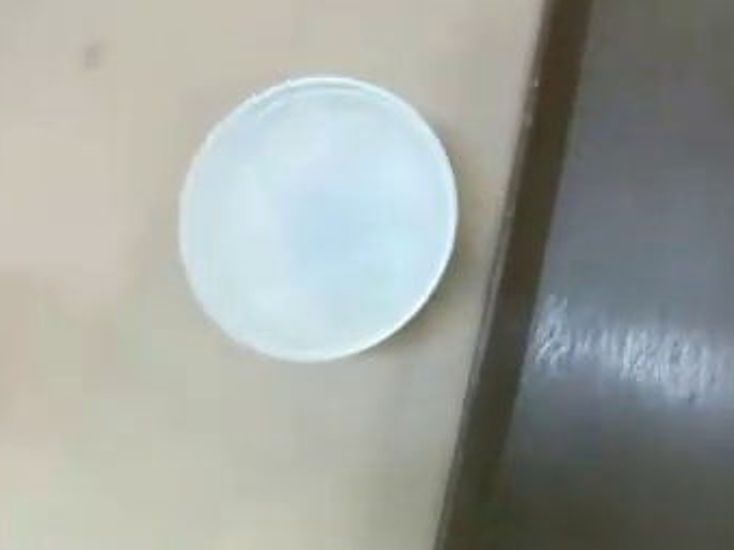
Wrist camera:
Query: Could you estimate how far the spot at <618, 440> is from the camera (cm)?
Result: 31.9 cm
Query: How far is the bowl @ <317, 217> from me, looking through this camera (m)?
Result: 0.358 m
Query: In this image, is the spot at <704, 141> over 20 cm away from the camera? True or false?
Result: True
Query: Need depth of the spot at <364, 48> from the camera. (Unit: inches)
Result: 14.2 in
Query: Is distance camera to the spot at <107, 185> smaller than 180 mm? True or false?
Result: False
